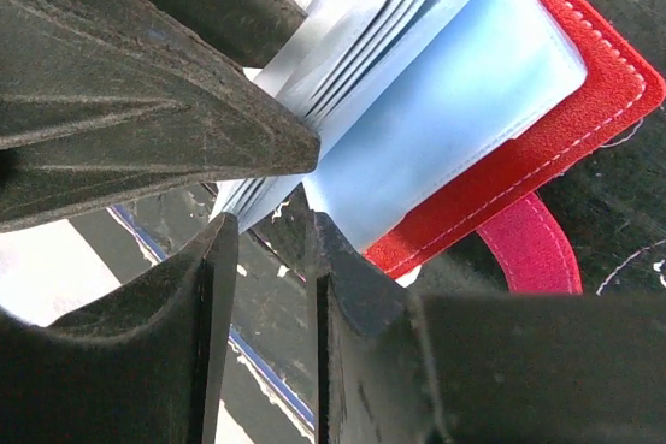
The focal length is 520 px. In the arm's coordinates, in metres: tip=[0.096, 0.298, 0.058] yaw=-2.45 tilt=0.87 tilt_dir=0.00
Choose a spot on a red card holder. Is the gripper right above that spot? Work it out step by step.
Red card holder: at (623, 89)
Spot straight below the gripper: (358, 176)
Gap right in the picture ≈ 0.075 m
Gap up in the picture ≈ 0.045 m
Picture right, in the arm's axes = (cos(yaw), sin(yaw)) = (cos(-2.45), sin(-2.45)) = (-0.770, -0.638)
Picture up, in the arm's axes = (-sin(yaw), cos(yaw)) = (0.638, -0.770)
Move = gap right × picture right + gap up × picture up = 0.075 × (-0.770, -0.638) + 0.045 × (0.638, -0.770) = (-0.029, -0.082) m
Target = tip + move = (0.096, 0.298) + (-0.029, -0.082) = (0.067, 0.216) m
Length of the move = √((-0.029)² + (-0.082)²) = 0.087 m
Lined up (within 0.02 m)? 0.087 ≥ 0.02, so no
